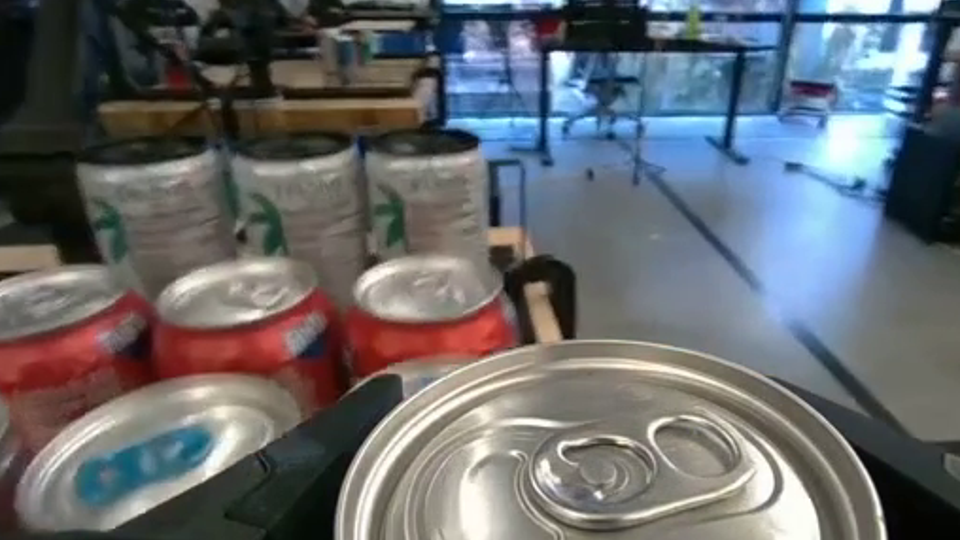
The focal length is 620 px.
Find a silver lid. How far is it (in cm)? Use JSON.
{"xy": [607, 497], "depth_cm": 6.9}
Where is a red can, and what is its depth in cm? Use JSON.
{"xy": [246, 312], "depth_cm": 21.9}
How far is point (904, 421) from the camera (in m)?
1.787
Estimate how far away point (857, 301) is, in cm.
249.5
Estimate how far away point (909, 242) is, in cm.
314.1
